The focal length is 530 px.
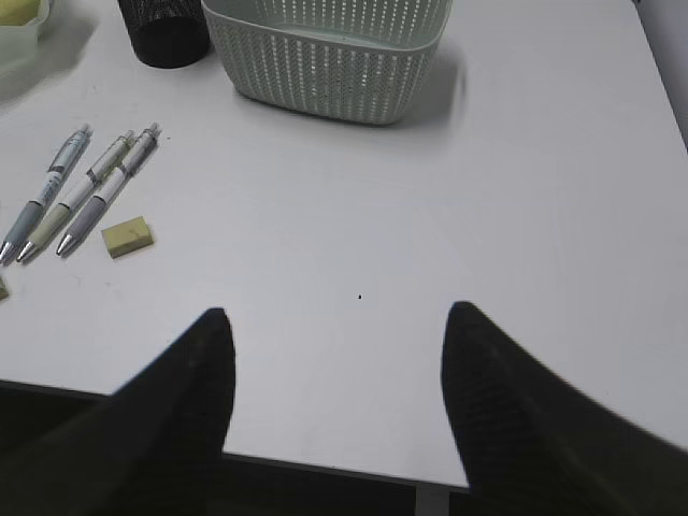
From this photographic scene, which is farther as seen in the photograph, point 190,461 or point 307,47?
point 307,47

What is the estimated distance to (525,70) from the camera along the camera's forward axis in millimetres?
528

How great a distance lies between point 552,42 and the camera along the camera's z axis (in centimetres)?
55.5

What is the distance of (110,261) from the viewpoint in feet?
1.26

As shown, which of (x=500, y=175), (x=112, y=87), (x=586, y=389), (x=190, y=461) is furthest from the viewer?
(x=112, y=87)

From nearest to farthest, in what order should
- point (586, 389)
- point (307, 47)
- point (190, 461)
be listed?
point (190, 461), point (586, 389), point (307, 47)

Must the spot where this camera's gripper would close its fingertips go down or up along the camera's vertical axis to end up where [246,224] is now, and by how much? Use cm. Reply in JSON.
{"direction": "up", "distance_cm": 3.7}

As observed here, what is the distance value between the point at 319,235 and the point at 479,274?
0.12m

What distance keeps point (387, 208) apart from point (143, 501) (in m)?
0.36

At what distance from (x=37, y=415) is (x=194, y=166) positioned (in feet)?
0.70

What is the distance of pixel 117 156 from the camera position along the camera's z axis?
17.25 inches

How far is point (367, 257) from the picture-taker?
39.5cm

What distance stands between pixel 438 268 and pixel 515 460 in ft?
1.02

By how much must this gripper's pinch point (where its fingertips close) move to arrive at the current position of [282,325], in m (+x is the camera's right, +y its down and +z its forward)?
(-0.043, 0.034, 0.239)

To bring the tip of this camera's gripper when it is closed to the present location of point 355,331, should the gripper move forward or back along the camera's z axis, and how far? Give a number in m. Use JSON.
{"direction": "forward", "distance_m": 0.238}

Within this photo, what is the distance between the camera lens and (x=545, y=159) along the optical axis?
0.46 metres

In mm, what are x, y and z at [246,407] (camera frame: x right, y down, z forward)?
(-62, 105, 328)

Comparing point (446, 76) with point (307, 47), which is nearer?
point (307, 47)

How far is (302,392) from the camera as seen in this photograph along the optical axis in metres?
0.33

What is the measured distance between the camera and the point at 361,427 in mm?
323

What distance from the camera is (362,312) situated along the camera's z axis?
368 millimetres

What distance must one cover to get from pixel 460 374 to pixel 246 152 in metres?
0.38

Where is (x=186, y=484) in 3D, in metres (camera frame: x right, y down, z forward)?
(-0.026, 0.040, 0.087)

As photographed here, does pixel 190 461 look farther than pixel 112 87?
No

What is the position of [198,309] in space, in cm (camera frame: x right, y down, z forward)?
(-10.2, 4.9, 36.5)

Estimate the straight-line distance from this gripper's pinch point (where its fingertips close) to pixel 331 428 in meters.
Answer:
0.22

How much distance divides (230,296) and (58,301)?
0.381 ft
